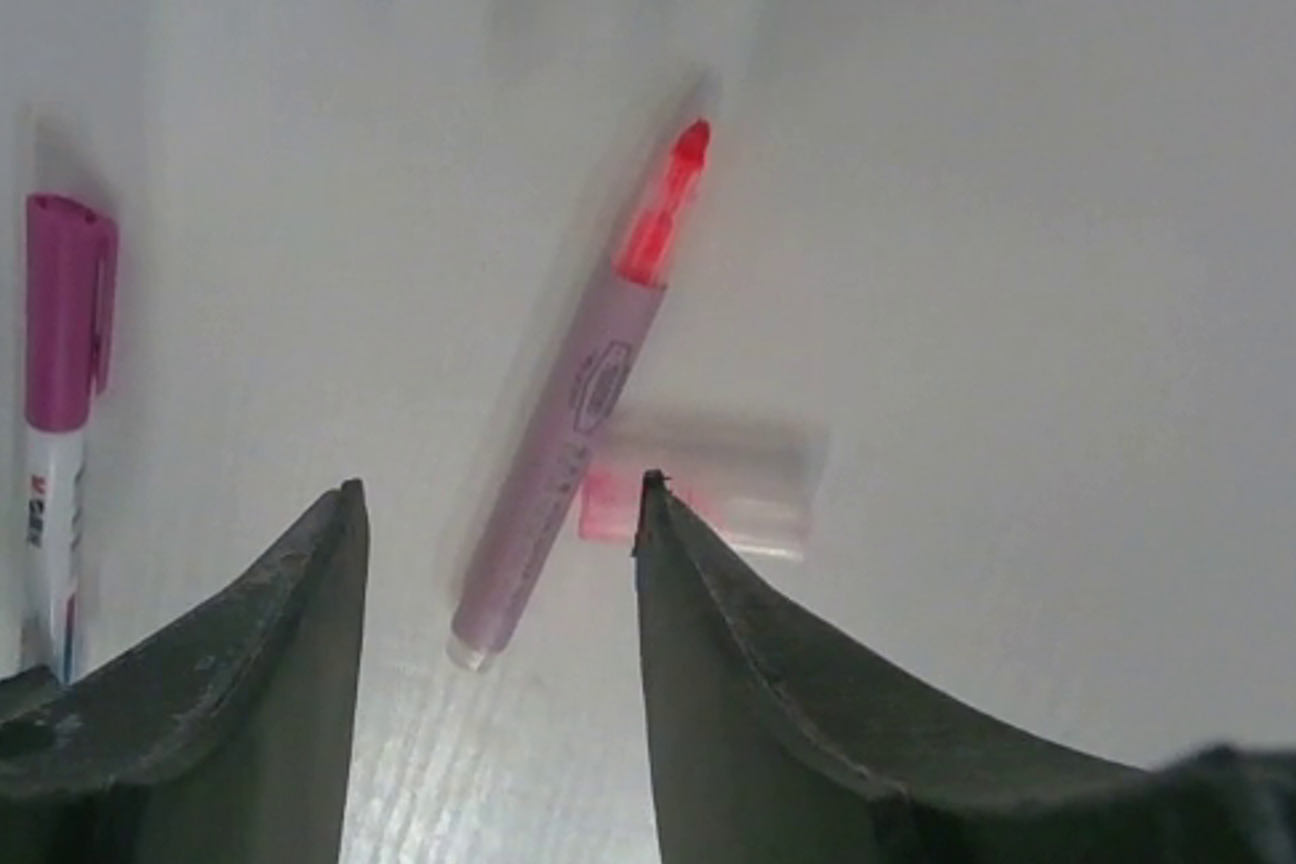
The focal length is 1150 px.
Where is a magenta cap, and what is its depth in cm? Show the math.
Pixel: (68, 233)
Edge pixels: (68, 431), (72, 201)
Size in the image = √((72 − 68)² + (431 − 201)²) = 230 px
Physical size ≈ 4.1 cm
Depth = focal length × physical size ÷ size in the image = 1150 × 4.1 ÷ 230 = 20.5 cm
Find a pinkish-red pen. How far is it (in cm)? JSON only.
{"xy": [617, 310], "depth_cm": 18.8}
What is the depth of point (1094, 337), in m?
0.182
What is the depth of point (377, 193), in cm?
18.7
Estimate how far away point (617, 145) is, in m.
0.180
